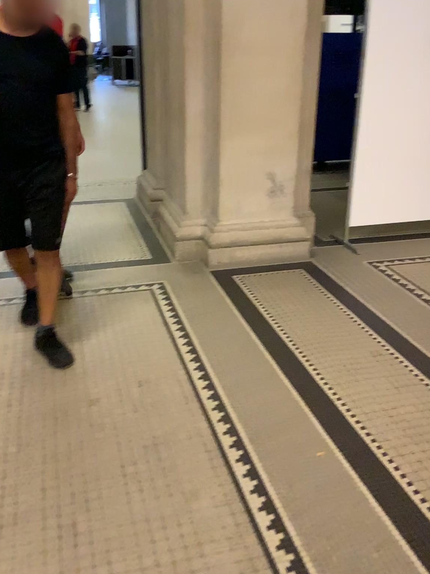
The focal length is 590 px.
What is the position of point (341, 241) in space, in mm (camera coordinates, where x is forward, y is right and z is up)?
(4347, 931, 337)

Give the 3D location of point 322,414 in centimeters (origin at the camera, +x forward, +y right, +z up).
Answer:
(240, 43, -51)

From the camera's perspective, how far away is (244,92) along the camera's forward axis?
141 inches

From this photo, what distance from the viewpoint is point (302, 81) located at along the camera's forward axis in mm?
3723

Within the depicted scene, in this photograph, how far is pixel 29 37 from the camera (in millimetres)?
2452

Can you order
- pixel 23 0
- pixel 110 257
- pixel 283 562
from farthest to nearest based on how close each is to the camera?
pixel 110 257 → pixel 23 0 → pixel 283 562

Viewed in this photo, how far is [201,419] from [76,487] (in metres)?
0.56

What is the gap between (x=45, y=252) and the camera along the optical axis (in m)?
2.71

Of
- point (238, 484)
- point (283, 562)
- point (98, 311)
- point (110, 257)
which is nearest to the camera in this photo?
point (283, 562)

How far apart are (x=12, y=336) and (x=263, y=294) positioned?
140 centimetres

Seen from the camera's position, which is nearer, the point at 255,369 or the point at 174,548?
the point at 174,548

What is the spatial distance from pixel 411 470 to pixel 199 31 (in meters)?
2.72

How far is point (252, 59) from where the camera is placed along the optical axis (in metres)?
3.51

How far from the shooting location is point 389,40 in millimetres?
3835

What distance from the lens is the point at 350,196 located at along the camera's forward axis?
4222 millimetres

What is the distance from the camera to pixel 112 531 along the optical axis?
6.02 feet

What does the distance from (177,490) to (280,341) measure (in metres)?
1.11

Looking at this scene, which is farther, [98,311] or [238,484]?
[98,311]

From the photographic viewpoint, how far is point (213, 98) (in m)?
3.70

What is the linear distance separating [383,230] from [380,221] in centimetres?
26

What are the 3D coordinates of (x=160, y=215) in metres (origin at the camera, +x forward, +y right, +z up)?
(4.16, -0.39, 0.50)

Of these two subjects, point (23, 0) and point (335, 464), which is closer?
point (335, 464)

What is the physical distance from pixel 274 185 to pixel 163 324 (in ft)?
4.51
